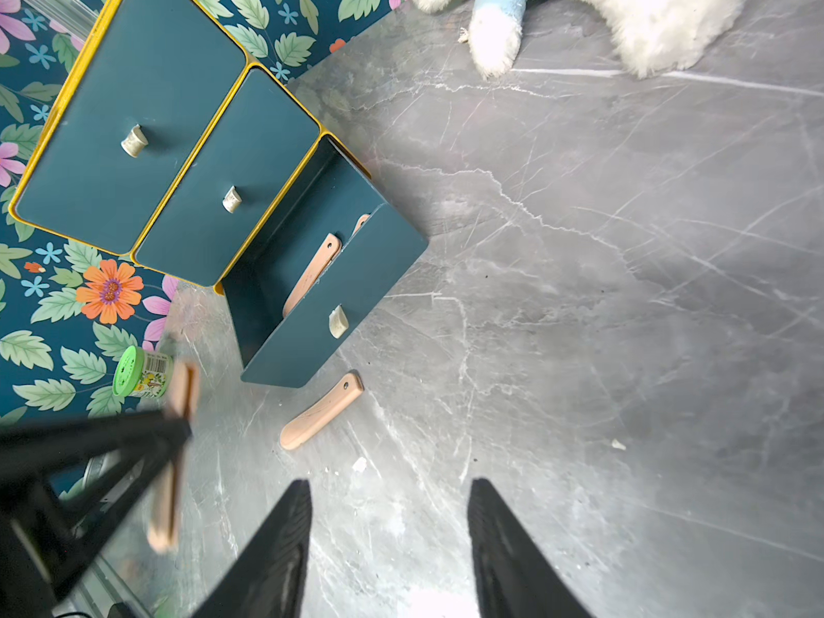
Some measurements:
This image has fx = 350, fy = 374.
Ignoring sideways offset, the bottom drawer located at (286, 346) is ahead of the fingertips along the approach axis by 18.2 cm.
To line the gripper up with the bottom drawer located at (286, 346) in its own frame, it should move 7.9 cm to the left and 7.4 cm down.
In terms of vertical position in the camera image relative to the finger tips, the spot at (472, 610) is further down.
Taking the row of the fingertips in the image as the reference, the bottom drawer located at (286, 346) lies above it.
